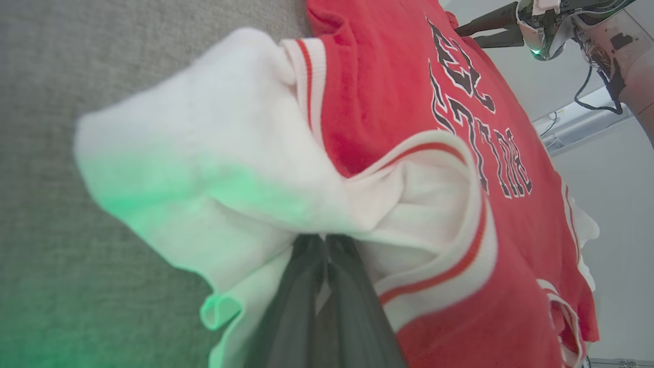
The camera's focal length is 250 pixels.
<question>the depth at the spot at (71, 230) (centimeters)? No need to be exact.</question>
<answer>It's roughly 5 cm from the lens.</answer>
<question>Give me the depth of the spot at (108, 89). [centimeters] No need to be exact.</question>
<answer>Its depth is about 6 cm.</answer>
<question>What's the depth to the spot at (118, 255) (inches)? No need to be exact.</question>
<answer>It's about 2 in away.</answer>
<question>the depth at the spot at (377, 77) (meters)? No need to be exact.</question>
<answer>Roughly 0.11 m.</answer>
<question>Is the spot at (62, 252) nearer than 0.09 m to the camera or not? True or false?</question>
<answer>true</answer>
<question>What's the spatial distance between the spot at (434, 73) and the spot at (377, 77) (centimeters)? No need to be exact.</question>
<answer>Looks like 7 cm.</answer>
